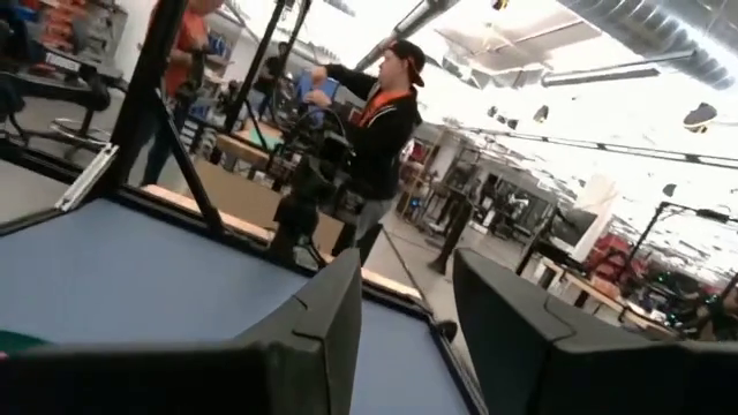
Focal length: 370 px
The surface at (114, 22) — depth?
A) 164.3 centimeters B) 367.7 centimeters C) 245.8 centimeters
B) 367.7 centimeters
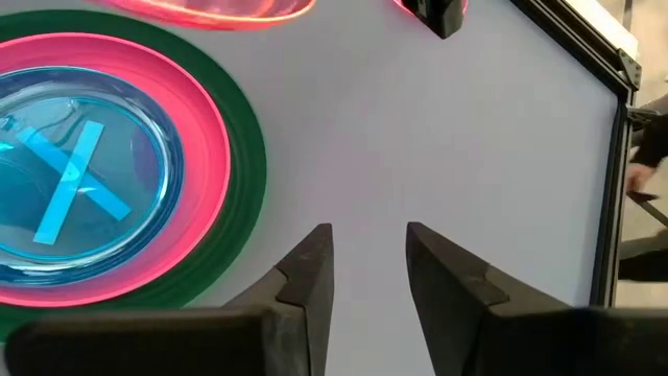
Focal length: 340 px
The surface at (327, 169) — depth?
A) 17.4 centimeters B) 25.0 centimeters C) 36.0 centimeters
C) 36.0 centimeters
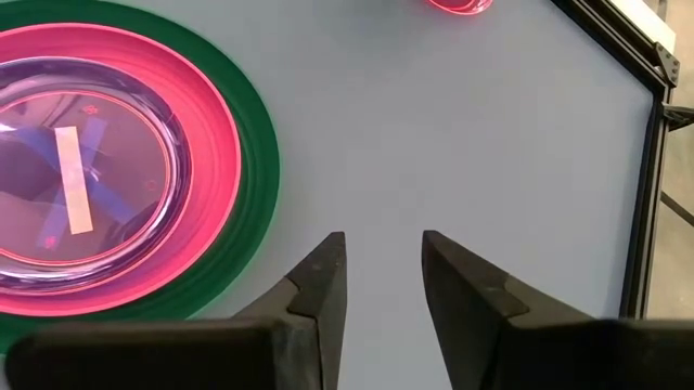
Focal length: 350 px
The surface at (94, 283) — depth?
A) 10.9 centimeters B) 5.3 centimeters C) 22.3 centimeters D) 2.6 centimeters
C) 22.3 centimeters
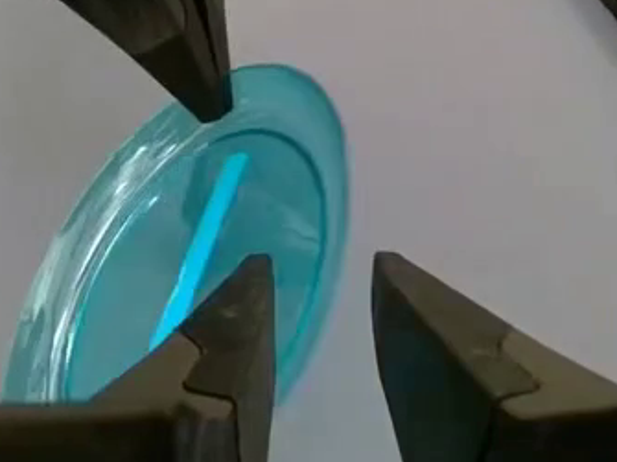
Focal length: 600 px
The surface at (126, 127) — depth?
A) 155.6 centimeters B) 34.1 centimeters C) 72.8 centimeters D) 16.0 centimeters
B) 34.1 centimeters
